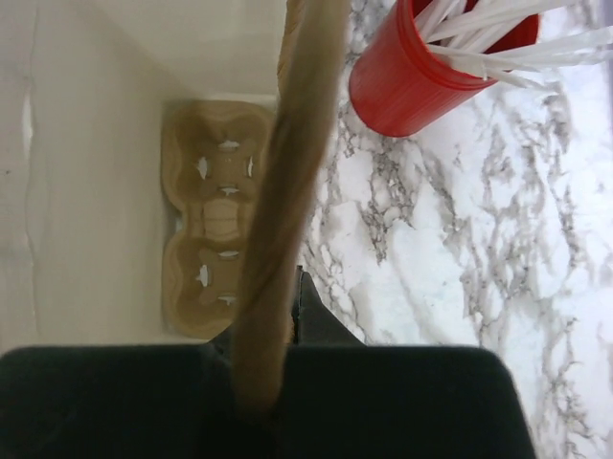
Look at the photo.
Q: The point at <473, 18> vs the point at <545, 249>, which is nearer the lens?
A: The point at <473, 18>.
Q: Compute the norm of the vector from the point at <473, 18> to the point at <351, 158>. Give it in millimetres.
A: Approximately 169 mm.
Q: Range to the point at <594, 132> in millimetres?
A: Approximately 472 mm.
